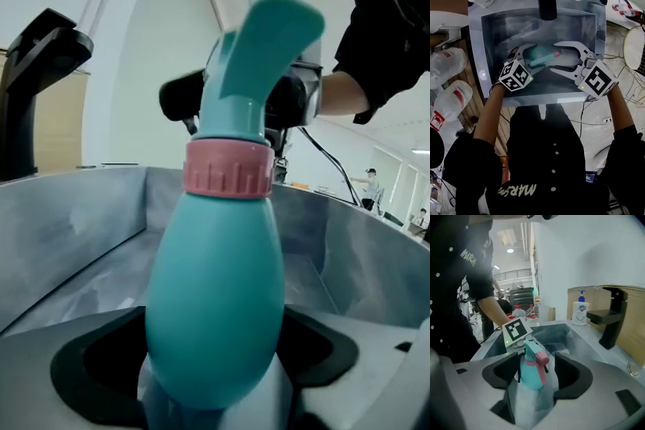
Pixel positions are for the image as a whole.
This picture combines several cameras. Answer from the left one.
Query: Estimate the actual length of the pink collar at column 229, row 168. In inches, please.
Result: 1.7
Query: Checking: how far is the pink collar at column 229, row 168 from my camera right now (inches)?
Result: 2.6
